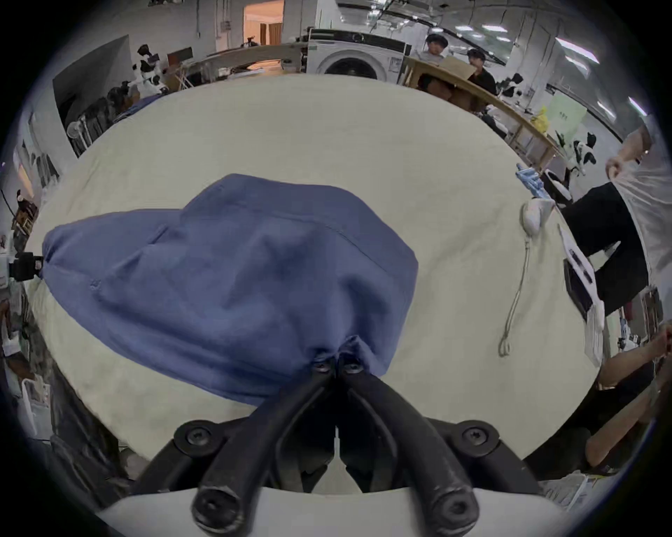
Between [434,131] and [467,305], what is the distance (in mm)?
381

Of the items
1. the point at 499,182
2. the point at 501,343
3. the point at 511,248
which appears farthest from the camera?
the point at 499,182

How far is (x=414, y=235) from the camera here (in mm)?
162

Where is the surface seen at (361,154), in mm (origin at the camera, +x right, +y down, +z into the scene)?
(32, -140, 217)

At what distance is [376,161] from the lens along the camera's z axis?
211 mm

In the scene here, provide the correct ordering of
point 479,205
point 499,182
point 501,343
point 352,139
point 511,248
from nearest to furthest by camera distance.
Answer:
1. point 501,343
2. point 511,248
3. point 479,205
4. point 352,139
5. point 499,182

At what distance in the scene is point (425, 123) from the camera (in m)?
0.34

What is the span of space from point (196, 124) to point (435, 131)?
1.557 ft

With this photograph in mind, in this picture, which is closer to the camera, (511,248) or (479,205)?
(511,248)

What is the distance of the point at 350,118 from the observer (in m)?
0.28

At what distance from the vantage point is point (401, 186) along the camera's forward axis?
0.636ft

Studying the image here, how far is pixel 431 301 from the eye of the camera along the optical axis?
0.14 meters

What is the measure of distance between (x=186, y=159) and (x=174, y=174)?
1.38 inches

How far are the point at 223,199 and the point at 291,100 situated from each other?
334 mm

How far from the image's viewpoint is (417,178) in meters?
0.21

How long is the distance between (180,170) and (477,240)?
1.156ft

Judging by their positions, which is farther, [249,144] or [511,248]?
[249,144]

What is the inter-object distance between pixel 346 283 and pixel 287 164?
0.14 meters

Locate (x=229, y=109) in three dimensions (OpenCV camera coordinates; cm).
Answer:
(-22.0, -32.9, 28.4)

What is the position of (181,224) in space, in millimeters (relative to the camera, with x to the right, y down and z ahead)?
(-132, -38, 135)

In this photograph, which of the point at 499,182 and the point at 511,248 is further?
the point at 499,182

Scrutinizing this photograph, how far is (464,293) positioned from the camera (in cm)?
14.2

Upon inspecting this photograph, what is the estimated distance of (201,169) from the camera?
0.18 metres
